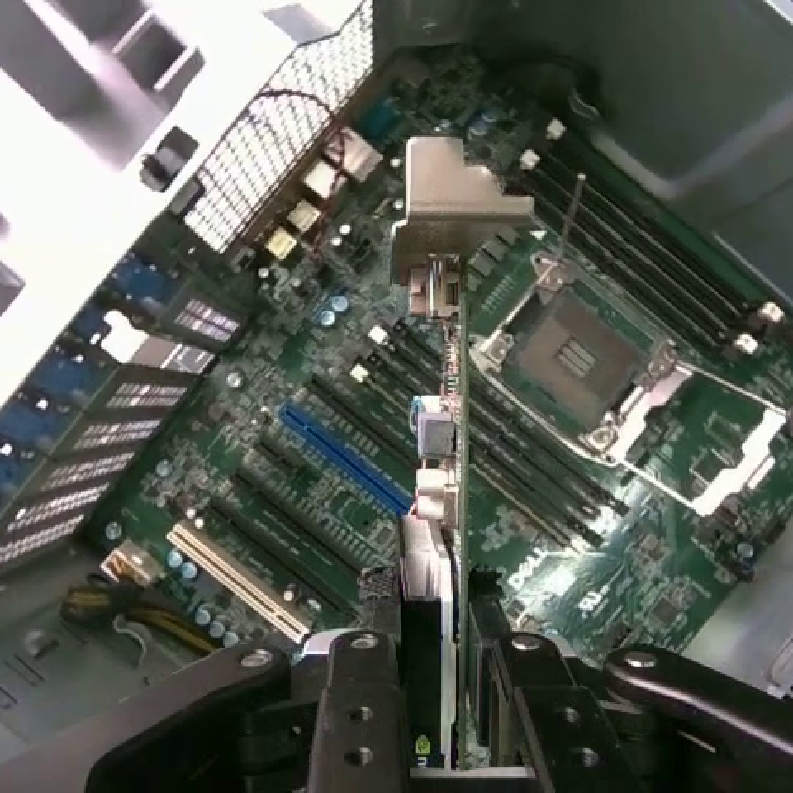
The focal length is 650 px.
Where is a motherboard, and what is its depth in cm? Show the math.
Location: (648, 436)
Opposite edges: (239, 243), (683, 647)
Size in the image = √((683 - 239)² + (647 - 243)²) = 600 px
Actual size ≈ 30.6 cm
Distance = focal length × actual size / size in the image = 650 × 30.6 / 600 = 33.1 cm
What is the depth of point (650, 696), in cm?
9.5
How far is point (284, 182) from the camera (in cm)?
29.7
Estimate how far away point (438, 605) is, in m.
0.137
